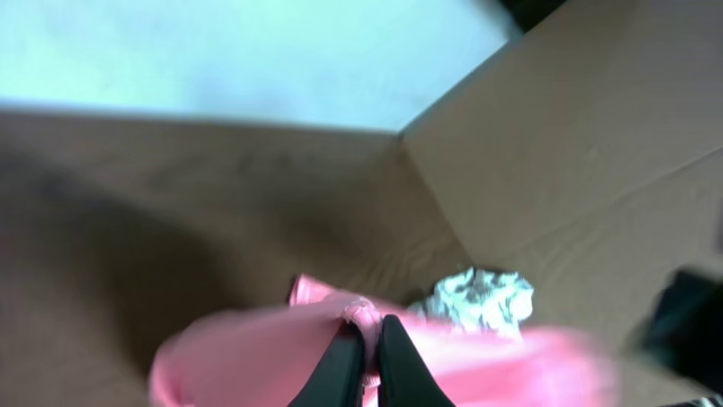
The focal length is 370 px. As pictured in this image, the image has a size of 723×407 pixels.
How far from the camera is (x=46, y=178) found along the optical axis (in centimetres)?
37.2

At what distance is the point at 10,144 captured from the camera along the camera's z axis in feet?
1.198

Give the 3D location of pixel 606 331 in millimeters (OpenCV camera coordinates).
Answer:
(520, 275, 782)

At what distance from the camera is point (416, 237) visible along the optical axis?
81.9 centimetres

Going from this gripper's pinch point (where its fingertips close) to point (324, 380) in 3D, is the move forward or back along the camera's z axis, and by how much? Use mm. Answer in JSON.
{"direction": "back", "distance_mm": 34}

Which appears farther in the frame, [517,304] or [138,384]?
[517,304]

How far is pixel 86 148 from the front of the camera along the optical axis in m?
0.415

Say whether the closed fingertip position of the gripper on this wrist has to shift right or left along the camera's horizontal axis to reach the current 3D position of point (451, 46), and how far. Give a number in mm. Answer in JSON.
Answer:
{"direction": "right", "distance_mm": 180}

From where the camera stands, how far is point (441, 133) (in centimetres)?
95.9

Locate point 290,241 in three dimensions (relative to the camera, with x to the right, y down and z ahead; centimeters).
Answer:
(-11.2, 5.6, 55.7)

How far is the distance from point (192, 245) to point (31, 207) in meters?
0.155

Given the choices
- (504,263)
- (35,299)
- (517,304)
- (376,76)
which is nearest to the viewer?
(35,299)

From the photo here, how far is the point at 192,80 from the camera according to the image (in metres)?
0.486

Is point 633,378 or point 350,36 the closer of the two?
point 350,36

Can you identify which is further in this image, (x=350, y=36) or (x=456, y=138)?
(x=456, y=138)

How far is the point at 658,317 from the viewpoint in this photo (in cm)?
22.1

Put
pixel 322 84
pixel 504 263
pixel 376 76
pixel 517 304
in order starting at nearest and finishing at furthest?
pixel 322 84, pixel 376 76, pixel 517 304, pixel 504 263

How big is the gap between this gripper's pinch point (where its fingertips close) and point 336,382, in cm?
3.5

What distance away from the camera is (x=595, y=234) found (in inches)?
30.68

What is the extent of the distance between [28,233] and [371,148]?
658mm

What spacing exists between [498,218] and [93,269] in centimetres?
80.1

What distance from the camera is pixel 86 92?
41.9 centimetres

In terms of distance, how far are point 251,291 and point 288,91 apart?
1.095 ft

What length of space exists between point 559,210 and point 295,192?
586mm

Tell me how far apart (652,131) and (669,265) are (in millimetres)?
262

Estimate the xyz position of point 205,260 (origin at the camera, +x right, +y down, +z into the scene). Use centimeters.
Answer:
(-19.4, 6.9, 44.5)

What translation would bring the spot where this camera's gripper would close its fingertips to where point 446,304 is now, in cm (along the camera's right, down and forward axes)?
(16.4, 16.6, 63.5)
